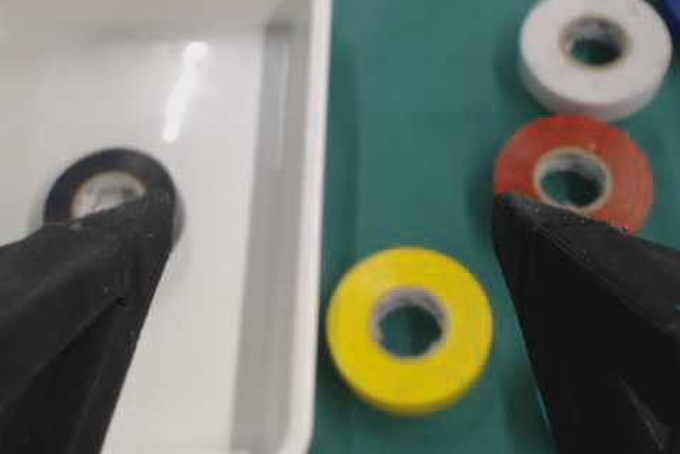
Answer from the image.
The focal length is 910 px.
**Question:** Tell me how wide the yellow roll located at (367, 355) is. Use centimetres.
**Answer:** around 7 cm

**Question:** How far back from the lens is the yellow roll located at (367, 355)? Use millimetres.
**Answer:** around 405 mm

